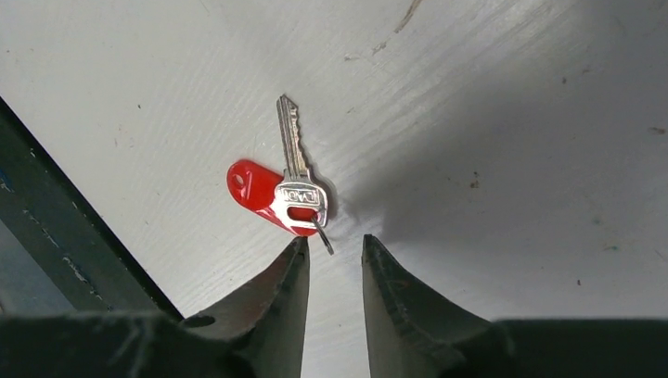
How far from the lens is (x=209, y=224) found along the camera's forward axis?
0.205 metres

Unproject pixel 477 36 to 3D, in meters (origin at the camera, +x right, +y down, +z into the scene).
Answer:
(0.039, -0.041, 0.109)

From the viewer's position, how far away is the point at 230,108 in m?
0.164

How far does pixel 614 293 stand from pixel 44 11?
0.884 ft

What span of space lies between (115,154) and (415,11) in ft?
0.593

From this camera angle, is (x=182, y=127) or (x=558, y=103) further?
(x=182, y=127)

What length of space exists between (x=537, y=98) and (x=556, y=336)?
0.092 meters

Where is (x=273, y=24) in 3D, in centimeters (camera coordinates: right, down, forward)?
(-2.1, -5.6, 13.8)

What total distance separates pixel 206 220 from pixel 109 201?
85 millimetres

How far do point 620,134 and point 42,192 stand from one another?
34.7cm

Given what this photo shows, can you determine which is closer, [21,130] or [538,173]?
[538,173]

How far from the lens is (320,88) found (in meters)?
0.140

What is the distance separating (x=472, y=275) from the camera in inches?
5.52

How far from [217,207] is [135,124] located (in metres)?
0.059

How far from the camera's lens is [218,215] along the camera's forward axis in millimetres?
197

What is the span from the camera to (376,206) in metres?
0.149

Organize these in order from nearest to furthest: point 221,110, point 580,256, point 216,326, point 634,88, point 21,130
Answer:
point 216,326 < point 634,88 < point 580,256 < point 221,110 < point 21,130

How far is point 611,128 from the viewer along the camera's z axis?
102 millimetres

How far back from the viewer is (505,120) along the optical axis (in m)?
0.114

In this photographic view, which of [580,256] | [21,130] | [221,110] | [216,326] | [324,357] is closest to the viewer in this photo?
[216,326]

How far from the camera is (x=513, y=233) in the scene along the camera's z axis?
0.126m

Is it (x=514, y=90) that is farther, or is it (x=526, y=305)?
(x=526, y=305)

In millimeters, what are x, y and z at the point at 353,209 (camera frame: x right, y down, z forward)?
(8, 8, 154)
